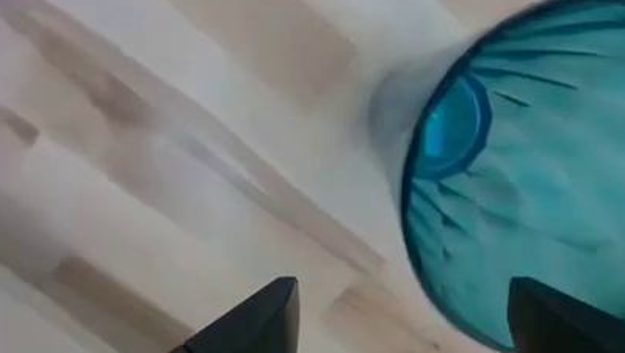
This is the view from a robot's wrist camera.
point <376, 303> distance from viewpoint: 0.29m
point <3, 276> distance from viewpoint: 0.28m
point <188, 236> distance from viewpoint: 0.28m
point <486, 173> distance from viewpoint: 0.26m
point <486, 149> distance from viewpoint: 0.26m
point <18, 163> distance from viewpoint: 0.27m
